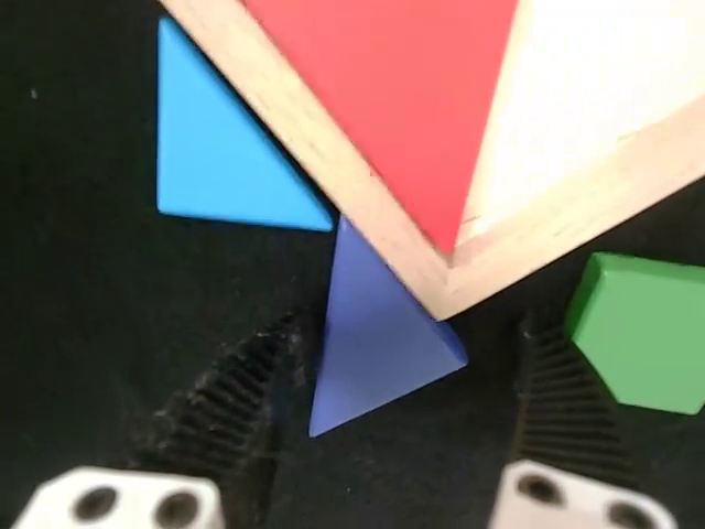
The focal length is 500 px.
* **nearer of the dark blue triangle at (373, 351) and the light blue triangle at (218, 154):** the light blue triangle
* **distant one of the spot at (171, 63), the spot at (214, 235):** the spot at (214, 235)
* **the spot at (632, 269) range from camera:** 10.7 cm
